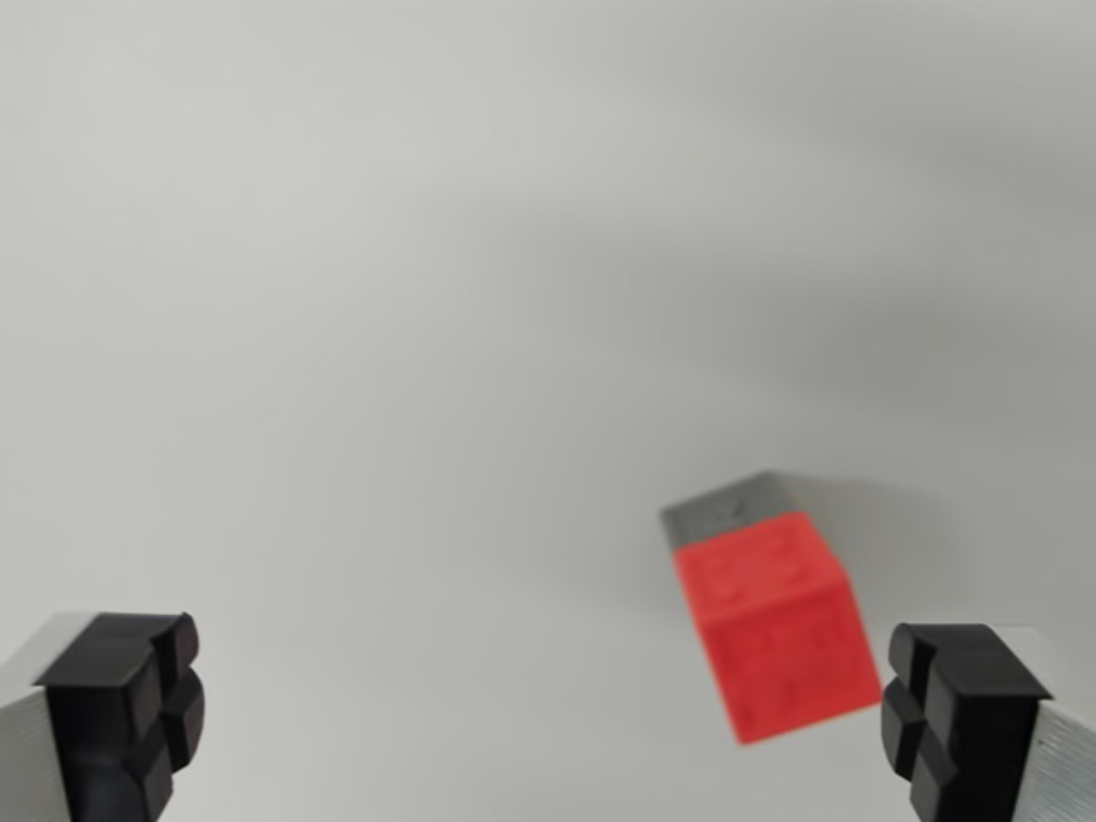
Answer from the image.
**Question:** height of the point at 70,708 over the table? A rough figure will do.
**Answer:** 0.30 m

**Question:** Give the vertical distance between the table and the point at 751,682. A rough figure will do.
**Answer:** 0.11 m

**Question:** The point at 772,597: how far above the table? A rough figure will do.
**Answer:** 0.11 m

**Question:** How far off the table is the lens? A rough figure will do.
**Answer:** 0.37 m

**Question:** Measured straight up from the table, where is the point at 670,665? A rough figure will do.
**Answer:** 0.00 m

